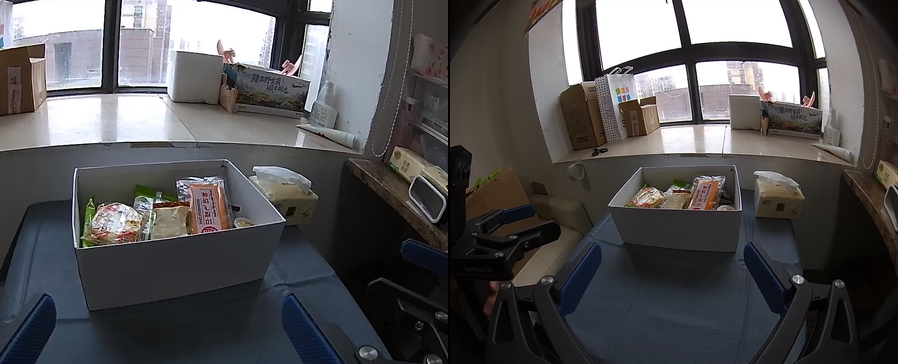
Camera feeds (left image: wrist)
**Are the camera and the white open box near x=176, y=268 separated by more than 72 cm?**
no

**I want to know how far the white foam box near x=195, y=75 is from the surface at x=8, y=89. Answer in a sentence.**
As the crow flies, the white foam box near x=195, y=75 to the surface at x=8, y=89 is 60.2 cm.

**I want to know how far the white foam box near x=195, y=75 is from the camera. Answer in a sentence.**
The distance between the camera and the white foam box near x=195, y=75 comes out to 87.7 cm.

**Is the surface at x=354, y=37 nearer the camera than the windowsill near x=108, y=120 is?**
no

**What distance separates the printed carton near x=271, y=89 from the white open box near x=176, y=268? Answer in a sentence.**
Taking depth into account, the printed carton near x=271, y=89 and the white open box near x=176, y=268 are 76.9 cm apart.

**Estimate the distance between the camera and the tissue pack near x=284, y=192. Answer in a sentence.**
In camera coordinates, the tissue pack near x=284, y=192 has a depth of 56.0 cm.

